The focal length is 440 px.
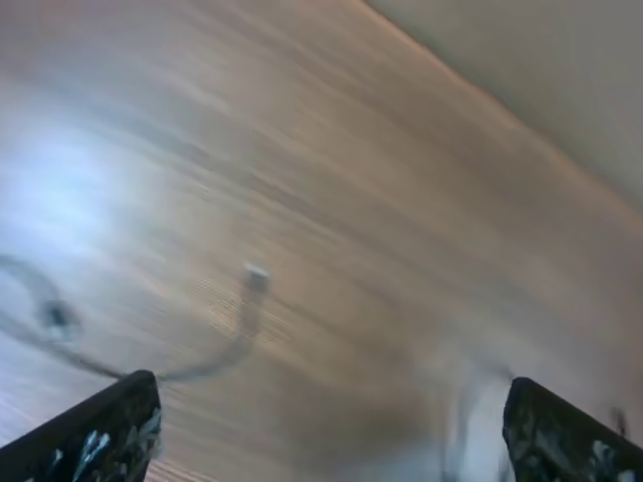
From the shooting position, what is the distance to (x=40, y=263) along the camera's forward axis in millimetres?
378

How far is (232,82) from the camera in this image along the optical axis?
1.434 feet

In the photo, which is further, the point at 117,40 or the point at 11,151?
the point at 117,40

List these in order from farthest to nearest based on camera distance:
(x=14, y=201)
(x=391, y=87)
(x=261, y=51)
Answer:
(x=391, y=87), (x=261, y=51), (x=14, y=201)

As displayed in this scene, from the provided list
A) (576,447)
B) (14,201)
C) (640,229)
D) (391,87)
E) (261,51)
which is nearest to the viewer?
(576,447)

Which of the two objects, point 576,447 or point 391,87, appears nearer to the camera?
point 576,447

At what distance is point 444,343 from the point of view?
473 mm

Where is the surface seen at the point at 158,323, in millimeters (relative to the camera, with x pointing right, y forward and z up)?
(-147, 398, -75)

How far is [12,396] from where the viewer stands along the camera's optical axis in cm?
36.4

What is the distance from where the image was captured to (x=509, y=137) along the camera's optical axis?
1.712 feet

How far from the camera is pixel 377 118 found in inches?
18.73

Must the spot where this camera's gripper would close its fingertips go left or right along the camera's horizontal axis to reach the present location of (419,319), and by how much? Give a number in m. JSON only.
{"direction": "right", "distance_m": 0.104}

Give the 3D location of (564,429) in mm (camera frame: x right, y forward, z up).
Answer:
(41, 70, -31)

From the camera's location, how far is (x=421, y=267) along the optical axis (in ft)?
1.554

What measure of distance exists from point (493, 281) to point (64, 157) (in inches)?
17.97

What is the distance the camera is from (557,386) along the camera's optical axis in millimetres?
508

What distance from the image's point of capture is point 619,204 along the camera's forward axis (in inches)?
22.05

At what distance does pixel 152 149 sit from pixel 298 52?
181 mm

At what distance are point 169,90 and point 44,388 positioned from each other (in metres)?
0.287

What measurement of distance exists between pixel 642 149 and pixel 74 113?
608 millimetres

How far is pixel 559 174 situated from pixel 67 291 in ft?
1.833

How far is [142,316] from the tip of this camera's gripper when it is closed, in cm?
34.3

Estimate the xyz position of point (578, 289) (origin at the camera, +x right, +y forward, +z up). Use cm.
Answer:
(32.2, 52.9, -6.1)

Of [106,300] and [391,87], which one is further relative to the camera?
[391,87]

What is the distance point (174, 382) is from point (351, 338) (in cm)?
17.3

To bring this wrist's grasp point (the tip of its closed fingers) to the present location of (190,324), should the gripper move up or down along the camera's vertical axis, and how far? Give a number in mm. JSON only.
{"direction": "down", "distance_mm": 43}

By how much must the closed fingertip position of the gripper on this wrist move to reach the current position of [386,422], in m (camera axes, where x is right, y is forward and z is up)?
(0.065, 0.351, -0.154)
